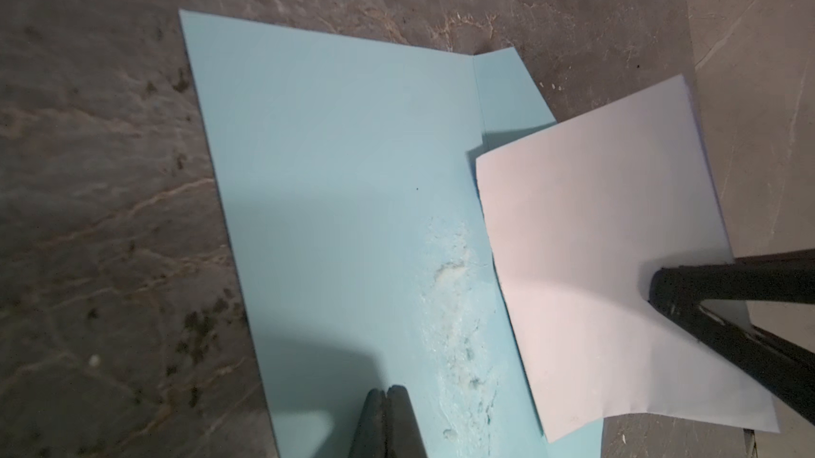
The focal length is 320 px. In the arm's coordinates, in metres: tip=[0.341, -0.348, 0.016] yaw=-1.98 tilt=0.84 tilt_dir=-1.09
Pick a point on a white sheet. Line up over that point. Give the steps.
White sheet: at (599, 200)
Where the gripper would land: (375, 407)
Gap right in the image ≈ 0.081 m
Gap up in the image ≈ 0.065 m
Image right, in the arm's axes = (cos(yaw), sin(yaw)) = (cos(-1.98), sin(-1.98)) = (-0.398, -0.917)
Image up, in the arm's axes = (-sin(yaw), cos(yaw)) = (0.917, -0.398)
Move = gap right × image right + gap up × image up = 0.081 × (-0.398, -0.917) + 0.065 × (0.917, -0.398) = (0.027, -0.100) m
Target = tip + move = (0.341, -0.348) + (0.027, -0.100) = (0.368, -0.448) m
Length of the move = √(0.027² + (-0.100)²) = 0.104 m
Lined up to begin with (within 0.02 m)? 0.104 ≥ 0.02, so no
